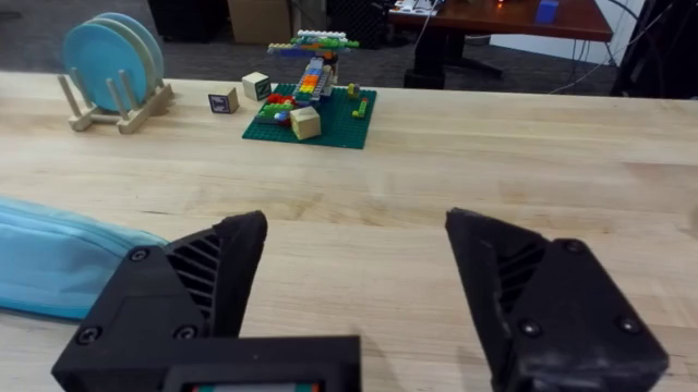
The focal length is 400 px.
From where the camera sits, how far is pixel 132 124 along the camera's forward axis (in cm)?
53.2

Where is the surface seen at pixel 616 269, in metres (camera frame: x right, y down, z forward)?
(0.238, 0.072, 0.360)

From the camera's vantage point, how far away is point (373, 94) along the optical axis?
0.616 meters

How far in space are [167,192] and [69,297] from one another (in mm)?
163

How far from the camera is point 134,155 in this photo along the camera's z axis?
0.493 m

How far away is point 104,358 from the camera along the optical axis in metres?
0.100

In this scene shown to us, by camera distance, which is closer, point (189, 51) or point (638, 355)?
point (638, 355)

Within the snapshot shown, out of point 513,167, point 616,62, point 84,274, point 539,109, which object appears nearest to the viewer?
point 84,274

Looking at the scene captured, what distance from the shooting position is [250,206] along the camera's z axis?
1.390ft

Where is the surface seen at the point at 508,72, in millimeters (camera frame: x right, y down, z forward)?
(1058, -807, 2727)

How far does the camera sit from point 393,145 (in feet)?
1.682

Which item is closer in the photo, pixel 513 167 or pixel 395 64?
pixel 513 167

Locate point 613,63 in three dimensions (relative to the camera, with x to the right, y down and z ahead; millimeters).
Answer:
(1763, -861, 2705)

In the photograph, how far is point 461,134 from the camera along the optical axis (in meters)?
0.534

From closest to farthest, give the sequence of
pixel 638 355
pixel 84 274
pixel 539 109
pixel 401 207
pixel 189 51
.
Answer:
1. pixel 638 355
2. pixel 84 274
3. pixel 401 207
4. pixel 539 109
5. pixel 189 51

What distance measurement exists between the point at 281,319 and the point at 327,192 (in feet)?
0.527

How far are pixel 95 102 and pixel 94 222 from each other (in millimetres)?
350

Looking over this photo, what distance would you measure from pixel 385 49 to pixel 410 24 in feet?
6.253

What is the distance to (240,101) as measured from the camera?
59.9 cm

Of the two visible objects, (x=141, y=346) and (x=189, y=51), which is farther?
(x=189, y=51)

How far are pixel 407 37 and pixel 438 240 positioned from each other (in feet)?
10.568

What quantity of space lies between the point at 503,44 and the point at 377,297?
3177mm

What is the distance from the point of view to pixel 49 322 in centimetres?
31.7
